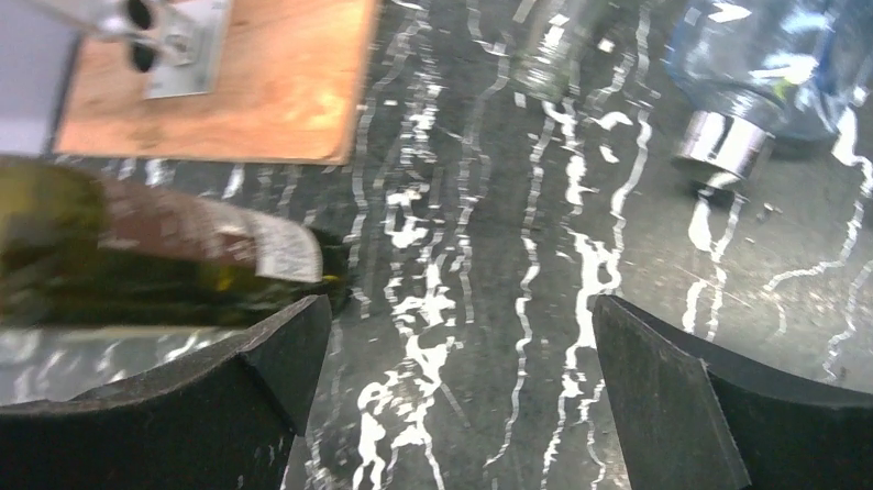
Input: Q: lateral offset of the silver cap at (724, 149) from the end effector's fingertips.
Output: right by 10.6 cm
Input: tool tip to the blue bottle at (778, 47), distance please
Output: 16.2 cm
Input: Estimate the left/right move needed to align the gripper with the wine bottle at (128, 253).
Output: left by 14.3 cm
